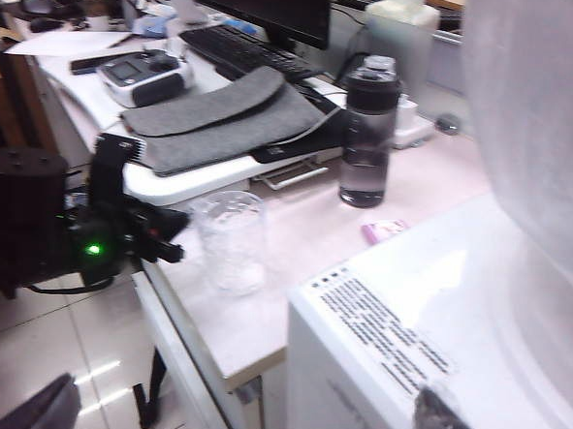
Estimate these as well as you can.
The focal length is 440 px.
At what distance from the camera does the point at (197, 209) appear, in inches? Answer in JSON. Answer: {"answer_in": 19.2}
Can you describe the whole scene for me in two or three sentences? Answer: A cluttered, slightly blurry work desk holds a keyboard, a monitor, a grey sleeve, a handheld controller, a dark bottle and a clear cup. A black robotic arm with a glowing green light reaches in from the left towards the cup. A white box-like object and a large pale, out-of-focus shape fill the right side.
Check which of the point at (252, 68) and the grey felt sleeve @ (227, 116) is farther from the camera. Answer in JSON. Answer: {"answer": "point at (252, 68)"}
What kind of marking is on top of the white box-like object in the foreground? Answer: It has several lines of small dark printed text, with a few small square symbols beside them.
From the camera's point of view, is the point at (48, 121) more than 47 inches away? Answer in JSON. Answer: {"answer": true}
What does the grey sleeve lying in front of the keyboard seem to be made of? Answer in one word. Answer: Felt
